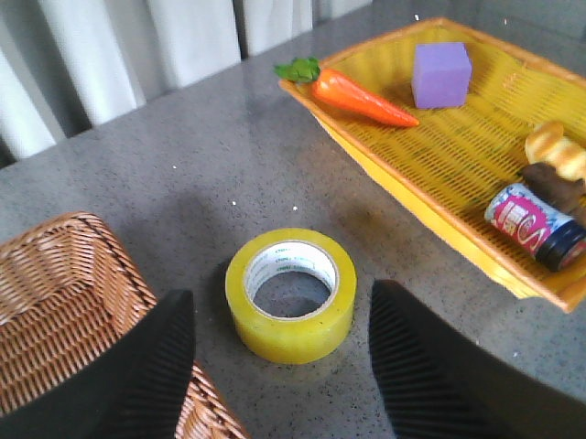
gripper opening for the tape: 4 in
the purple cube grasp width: 3 in
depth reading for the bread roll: 20 in
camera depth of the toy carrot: 21 in
